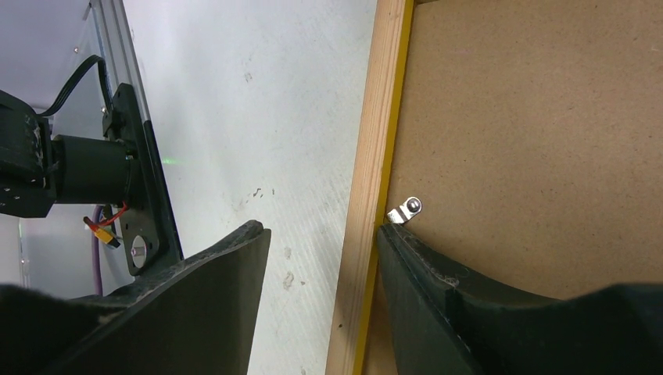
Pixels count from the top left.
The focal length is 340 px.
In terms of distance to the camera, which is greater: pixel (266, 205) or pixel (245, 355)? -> Pixel (266, 205).
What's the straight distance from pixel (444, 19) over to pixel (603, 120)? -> 72 mm.
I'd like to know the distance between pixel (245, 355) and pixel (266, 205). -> 118 mm.
